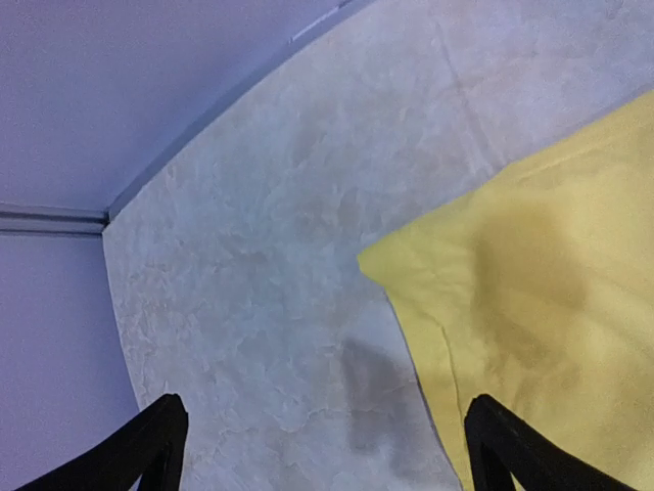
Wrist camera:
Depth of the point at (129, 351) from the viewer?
34.8 centimeters
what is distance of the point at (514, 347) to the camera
14.3 centimeters
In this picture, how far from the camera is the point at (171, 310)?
29.6 centimeters
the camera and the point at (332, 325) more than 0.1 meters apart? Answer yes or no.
Yes
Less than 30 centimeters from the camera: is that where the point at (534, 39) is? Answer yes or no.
Yes
